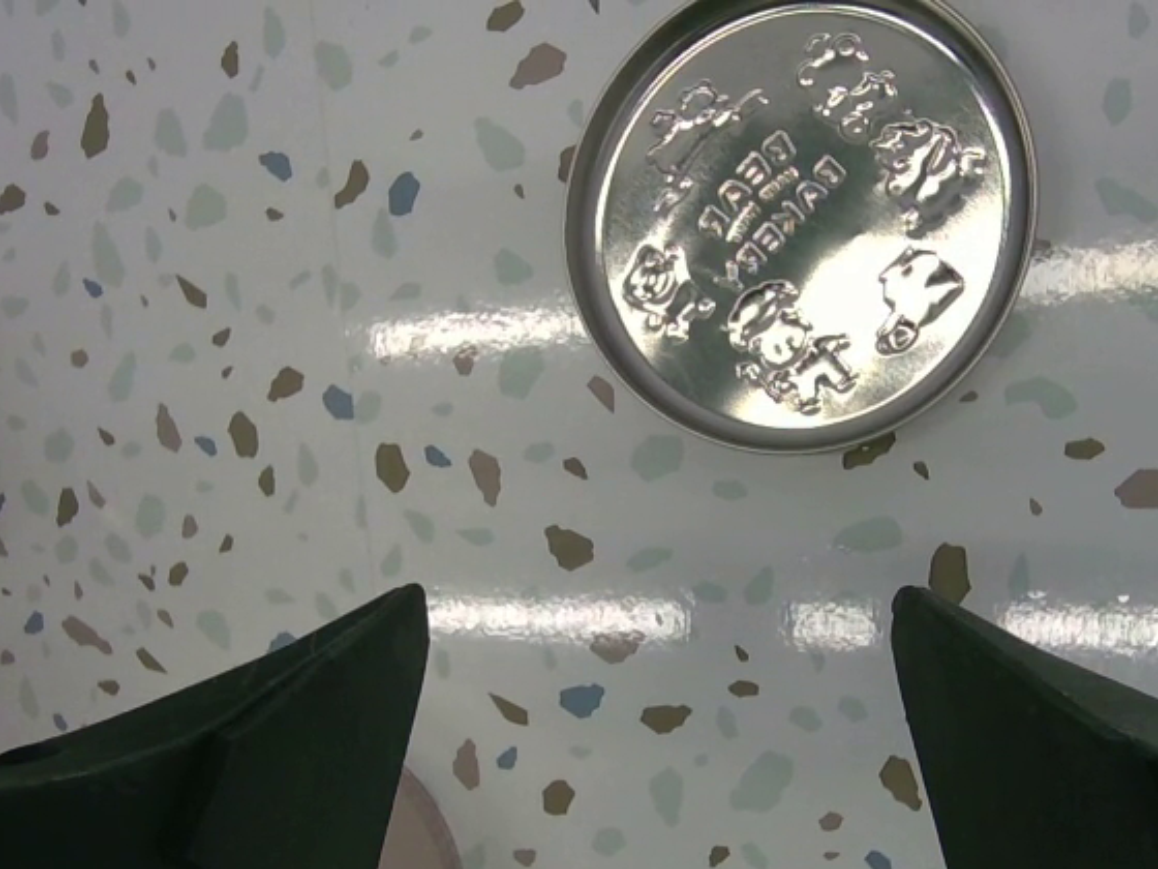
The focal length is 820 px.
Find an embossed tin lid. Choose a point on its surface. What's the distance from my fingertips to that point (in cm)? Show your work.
Where the fingertips would meet: at (658, 607), depth: about 14.9 cm
Embossed tin lid: at (803, 195), depth: about 24.4 cm
Forward = object depth - fingertip depth = 24.4 - 14.9 = 9.5 cm
Right of the fingertips: about 4.3 cm
Down from the fingertips: about -11.2 cm
Distance = sqrt(forward^2 + right^2 + down^2) = sqrt(9.5^2 + 4.3^2 + (-11.2)^2) = 15.3 cm
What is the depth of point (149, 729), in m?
0.08
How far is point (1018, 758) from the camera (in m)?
0.10
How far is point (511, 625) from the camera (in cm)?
30.2
